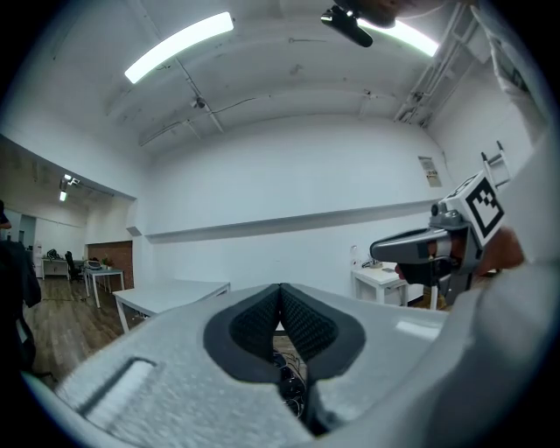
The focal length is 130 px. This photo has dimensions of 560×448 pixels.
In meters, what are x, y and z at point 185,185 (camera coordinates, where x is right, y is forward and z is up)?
(-1.460, 1.770, 0.547)

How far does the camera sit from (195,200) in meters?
1.703

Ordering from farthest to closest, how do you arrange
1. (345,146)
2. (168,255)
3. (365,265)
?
1. (168,255)
2. (345,146)
3. (365,265)

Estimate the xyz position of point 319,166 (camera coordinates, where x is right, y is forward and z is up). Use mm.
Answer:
(518, 1594, 703)

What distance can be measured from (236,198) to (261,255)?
803mm

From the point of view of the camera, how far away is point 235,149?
1.776m

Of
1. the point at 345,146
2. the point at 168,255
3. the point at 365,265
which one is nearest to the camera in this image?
the point at 365,265

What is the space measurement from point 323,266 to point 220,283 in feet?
4.427

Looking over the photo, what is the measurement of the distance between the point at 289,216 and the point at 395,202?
4.775 feet

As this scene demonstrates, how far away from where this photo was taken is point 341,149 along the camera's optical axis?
5.276 feet

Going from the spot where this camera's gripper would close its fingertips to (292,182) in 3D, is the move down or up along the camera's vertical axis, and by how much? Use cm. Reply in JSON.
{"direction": "up", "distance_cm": 53.3}

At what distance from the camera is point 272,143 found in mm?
1724

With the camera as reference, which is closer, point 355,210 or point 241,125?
point 355,210

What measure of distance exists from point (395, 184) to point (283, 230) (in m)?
1.684

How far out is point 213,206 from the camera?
1.649 m

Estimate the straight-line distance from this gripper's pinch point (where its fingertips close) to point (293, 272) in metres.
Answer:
1.564

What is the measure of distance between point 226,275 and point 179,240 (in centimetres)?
98.2

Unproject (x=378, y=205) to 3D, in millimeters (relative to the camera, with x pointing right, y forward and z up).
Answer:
(1249, 1438, 200)

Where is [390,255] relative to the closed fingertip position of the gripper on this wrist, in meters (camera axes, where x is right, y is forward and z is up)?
(0.138, 0.031, 0.008)

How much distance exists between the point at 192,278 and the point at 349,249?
88.75 inches

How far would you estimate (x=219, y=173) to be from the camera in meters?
1.730

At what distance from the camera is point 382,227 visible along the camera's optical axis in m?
1.521

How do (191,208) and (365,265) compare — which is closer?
(365,265)

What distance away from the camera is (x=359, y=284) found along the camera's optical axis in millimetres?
1401

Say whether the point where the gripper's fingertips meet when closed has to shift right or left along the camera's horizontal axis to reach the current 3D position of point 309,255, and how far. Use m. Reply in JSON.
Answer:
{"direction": "right", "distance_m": 0.355}

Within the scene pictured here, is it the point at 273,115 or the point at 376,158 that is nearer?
the point at 376,158

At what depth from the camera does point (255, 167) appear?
1.683m
